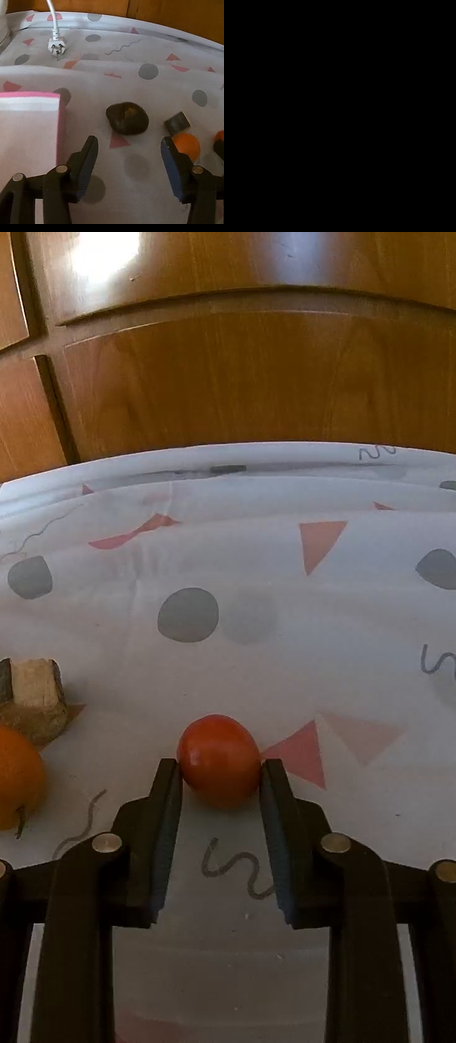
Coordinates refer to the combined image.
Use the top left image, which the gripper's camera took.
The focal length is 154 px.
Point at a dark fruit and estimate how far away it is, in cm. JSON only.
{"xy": [127, 117], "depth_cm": 16.7}
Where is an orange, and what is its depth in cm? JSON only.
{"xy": [188, 145], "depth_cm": 15.1}
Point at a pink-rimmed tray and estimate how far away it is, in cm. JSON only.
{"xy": [5, 96], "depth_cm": 14.7}
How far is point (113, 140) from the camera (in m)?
0.17
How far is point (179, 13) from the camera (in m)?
0.31
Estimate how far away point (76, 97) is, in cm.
19.2
